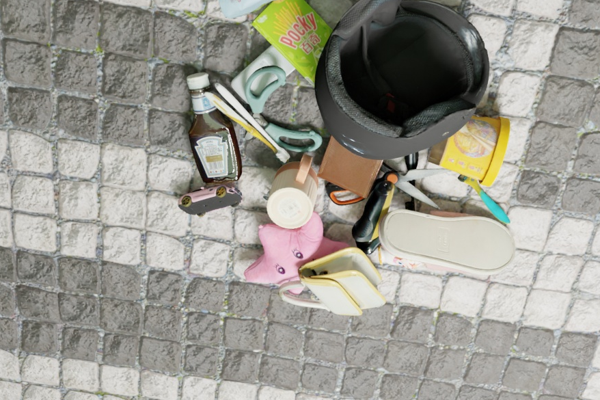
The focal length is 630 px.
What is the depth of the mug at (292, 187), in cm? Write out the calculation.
Opposite edges: (307, 153), (291, 229)
Real size ~ 13.5 cm
Size in the image = sqrt((307 - 291)**2 + (229 - 153)**2) = 78 px
Distance from the camera = focal length * real size / size in the image = 630 * 13.5 / 78 = 109.0 cm
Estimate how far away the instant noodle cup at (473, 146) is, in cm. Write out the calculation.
Opposite edges: (429, 149), (495, 179)
Real size ~ 12.0 cm
Size in the image = sqrt((495 - 429)**2 + (179 - 149)**2) = 72 px
Distance from the camera = focal length * real size / size in the image = 630 * 12.0 / 72 = 105.0 cm
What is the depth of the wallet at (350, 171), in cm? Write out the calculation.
Opposite edges: (321, 163), (372, 187)
Real size ~ 9.7 cm
Size in the image = sqrt((372 - 321)**2 + (187 - 163)**2) = 56 px
Distance from the camera = focal length * real size / size in the image = 630 * 9.7 / 56 = 109.1 cm
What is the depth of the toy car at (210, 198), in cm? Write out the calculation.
Opposite edges: (179, 208), (239, 190)
Real size ~ 11.2 cm
Size in the image = sqrt((239 - 179)**2 + (208 - 190)**2) = 63 px
Distance from the camera = focal length * real size / size in the image = 630 * 11.2 / 63 = 112.0 cm
